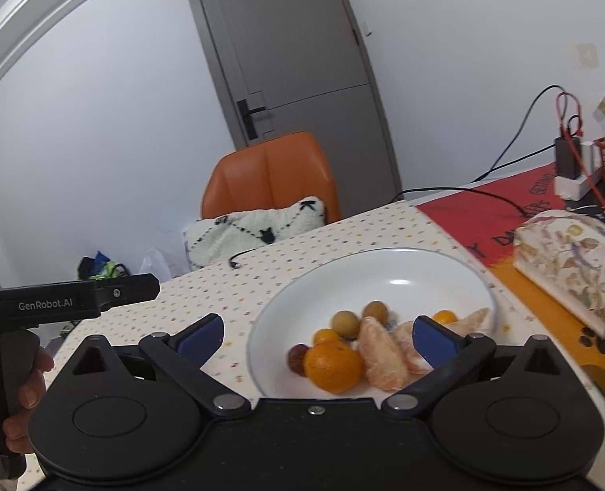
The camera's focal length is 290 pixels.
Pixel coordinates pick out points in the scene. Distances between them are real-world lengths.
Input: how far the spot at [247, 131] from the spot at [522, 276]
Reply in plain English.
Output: Between the spot at [247, 131] and the spot at [522, 276], the distance is 63.0 inches.
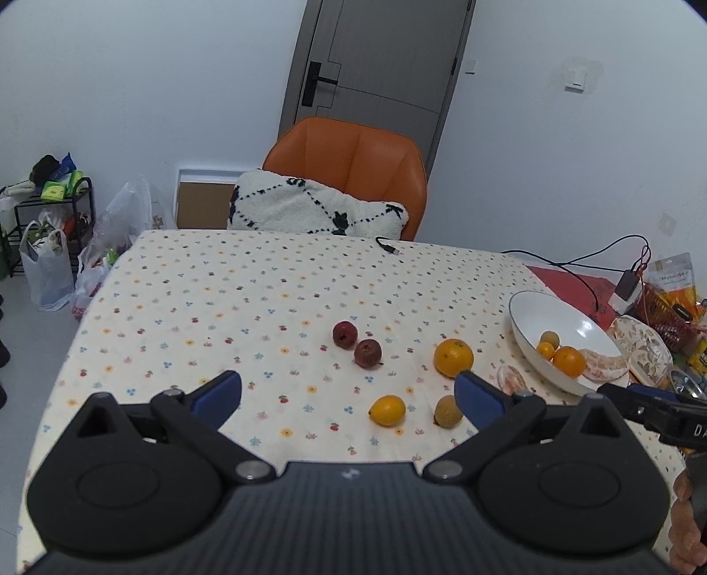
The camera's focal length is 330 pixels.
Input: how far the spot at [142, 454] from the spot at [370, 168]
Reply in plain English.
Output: Between the spot at [142, 454] and the spot at [370, 168], the distance is 38.7 inches.
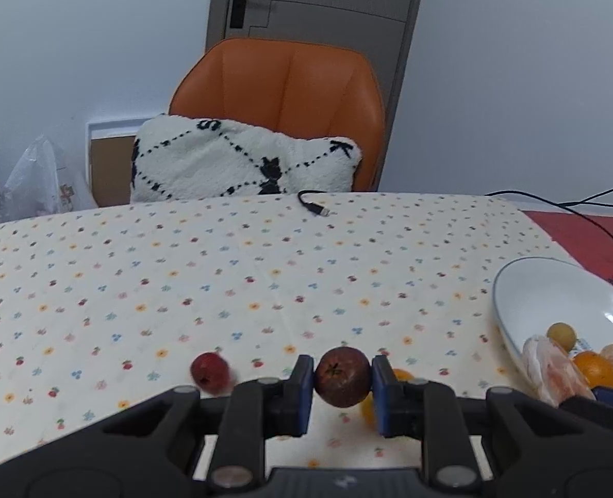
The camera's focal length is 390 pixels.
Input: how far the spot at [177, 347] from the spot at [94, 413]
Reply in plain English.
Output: Between the spot at [177, 347] and the spot at [94, 413], the distance is 3.0 inches.
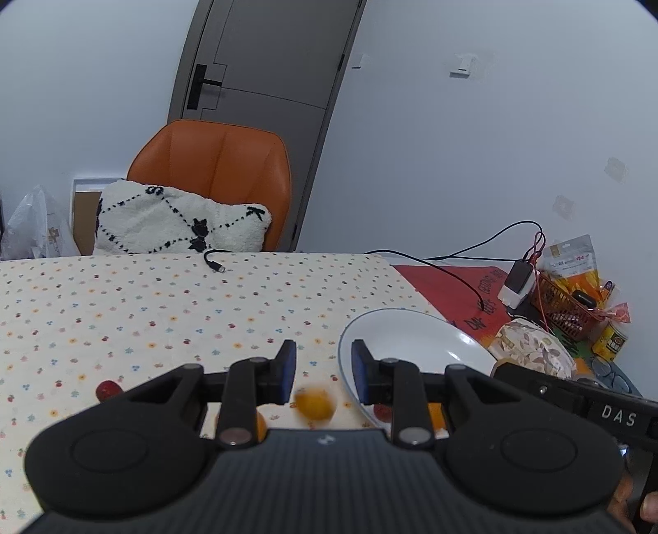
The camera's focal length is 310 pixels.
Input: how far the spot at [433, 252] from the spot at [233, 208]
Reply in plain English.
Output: Between the spot at [433, 252] and the spot at [233, 208], the distance is 28.7 inches.
